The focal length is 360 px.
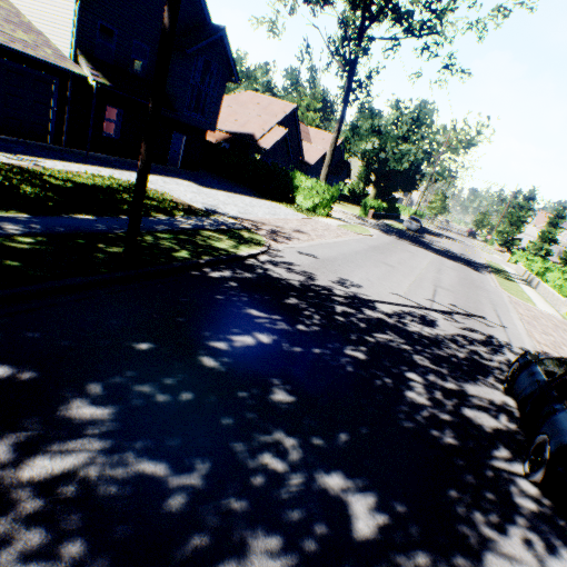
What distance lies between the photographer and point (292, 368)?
19.3 ft

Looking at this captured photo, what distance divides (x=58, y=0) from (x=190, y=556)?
2264 centimetres

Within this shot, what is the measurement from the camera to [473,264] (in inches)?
1186

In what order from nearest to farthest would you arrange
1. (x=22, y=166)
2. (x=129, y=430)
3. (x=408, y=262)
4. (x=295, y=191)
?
(x=129, y=430)
(x=22, y=166)
(x=408, y=262)
(x=295, y=191)

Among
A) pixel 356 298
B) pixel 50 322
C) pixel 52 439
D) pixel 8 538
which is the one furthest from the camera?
pixel 356 298

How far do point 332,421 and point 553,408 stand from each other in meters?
3.40

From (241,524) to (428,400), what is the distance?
424 cm

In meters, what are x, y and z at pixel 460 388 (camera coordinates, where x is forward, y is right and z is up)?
(7.06, 3.67, -2.16)

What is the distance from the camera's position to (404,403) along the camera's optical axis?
19.4ft

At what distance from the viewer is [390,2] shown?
18733 millimetres

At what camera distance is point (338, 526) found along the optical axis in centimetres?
345

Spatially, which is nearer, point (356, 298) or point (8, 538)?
point (8, 538)

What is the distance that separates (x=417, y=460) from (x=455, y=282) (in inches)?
617

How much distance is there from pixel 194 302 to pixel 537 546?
6263 mm

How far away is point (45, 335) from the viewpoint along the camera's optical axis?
4.91 meters

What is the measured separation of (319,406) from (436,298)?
33.6 ft

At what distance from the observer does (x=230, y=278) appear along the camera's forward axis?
8.92 meters

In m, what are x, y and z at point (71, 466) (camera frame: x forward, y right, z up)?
(3.31, -1.89, -1.65)

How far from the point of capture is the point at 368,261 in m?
16.2

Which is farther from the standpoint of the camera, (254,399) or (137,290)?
(137,290)

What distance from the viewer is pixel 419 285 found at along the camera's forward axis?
1504 centimetres

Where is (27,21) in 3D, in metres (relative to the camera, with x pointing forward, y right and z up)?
(17.69, -11.88, 12.21)
